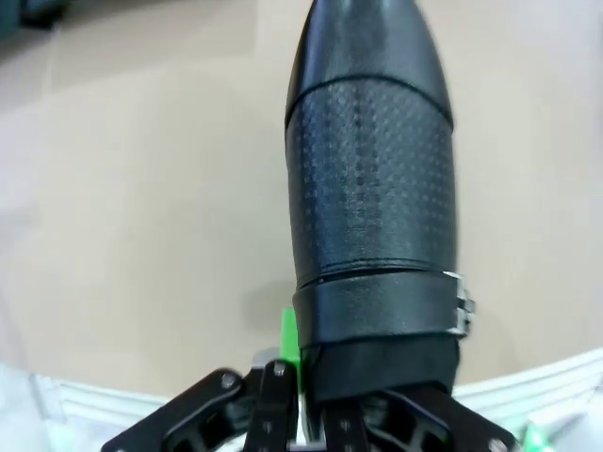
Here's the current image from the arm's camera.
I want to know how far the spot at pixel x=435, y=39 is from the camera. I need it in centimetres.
approx. 24 cm
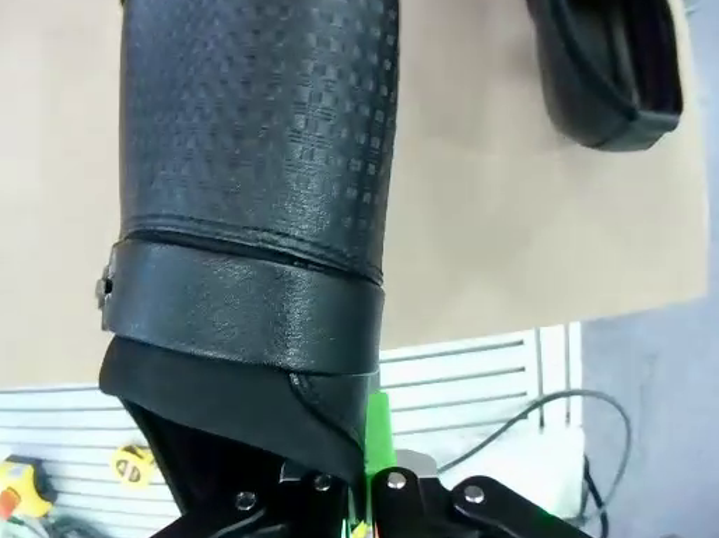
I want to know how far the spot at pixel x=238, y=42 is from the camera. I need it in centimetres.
approx. 9 cm
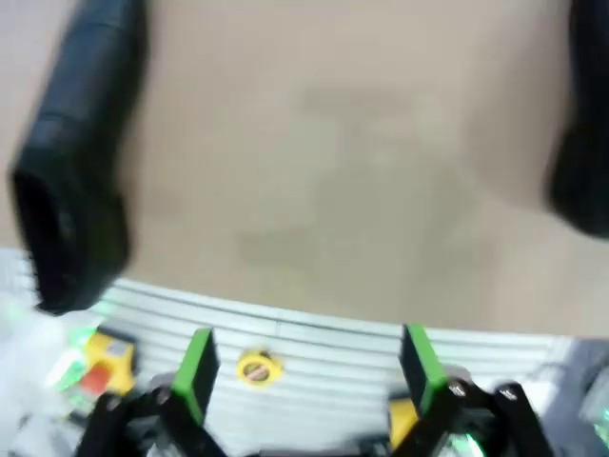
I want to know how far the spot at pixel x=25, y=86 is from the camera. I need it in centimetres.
approx. 23 cm
